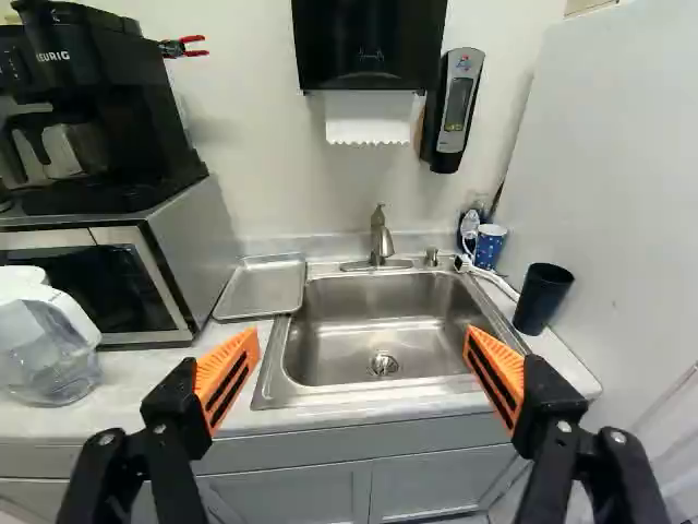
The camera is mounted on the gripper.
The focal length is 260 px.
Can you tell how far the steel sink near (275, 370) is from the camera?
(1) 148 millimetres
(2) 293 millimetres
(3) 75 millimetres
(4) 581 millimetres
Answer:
4
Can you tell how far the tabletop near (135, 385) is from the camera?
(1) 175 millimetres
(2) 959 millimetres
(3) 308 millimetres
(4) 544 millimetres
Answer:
4
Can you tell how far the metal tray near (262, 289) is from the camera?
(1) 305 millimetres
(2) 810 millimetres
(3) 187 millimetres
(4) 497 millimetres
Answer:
2
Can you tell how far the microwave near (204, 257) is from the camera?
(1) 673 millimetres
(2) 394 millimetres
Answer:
1
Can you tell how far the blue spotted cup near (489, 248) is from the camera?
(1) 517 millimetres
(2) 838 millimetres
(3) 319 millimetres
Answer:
2
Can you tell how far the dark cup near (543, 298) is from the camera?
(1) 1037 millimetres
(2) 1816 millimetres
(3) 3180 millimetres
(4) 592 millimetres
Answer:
4
